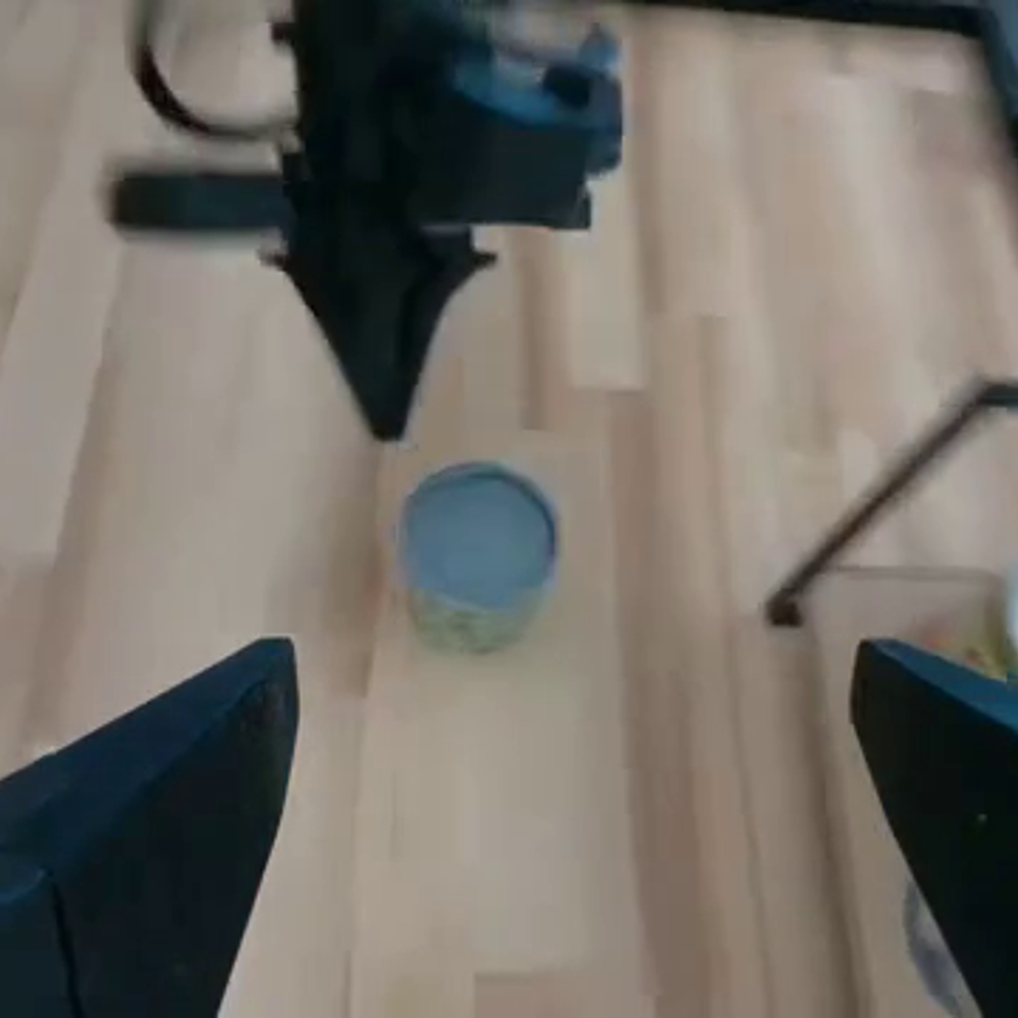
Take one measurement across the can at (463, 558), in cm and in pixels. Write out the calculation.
Physical size ~ 6.0 cm
Edges: (400, 558), (555, 558)
Size in pixels = 555 - 400 = 155 px
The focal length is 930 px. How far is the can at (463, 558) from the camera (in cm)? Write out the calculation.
Depth = focal length * physical size / size in pixels = 930 * 6.0 / 155 = 36.0 cm
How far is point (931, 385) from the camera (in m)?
0.497
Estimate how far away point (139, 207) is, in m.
0.267
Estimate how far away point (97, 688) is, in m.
0.384
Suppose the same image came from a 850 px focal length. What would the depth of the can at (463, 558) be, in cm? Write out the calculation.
Depth = focal length * physical size / size in pixels = 850 * 6.0 / 155 = 32.9 cm
